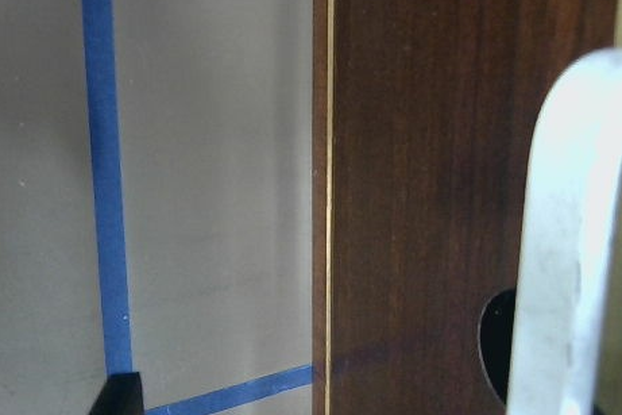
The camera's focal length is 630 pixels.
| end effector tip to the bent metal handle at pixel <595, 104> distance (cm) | 10 |
